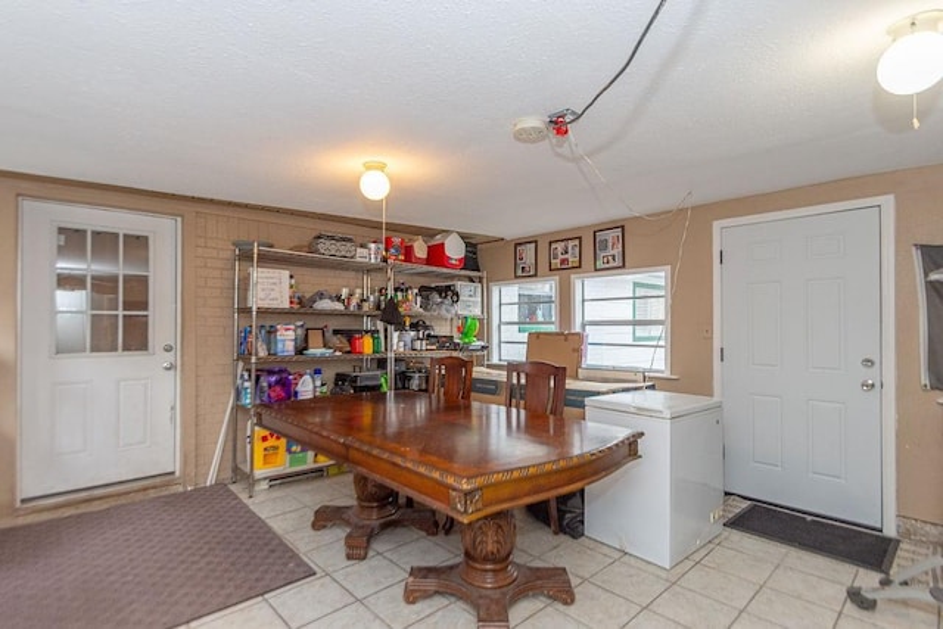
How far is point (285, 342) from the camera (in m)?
3.83
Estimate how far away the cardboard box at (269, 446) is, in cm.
364.5
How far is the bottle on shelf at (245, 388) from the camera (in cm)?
377.0
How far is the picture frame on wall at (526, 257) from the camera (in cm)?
511.3
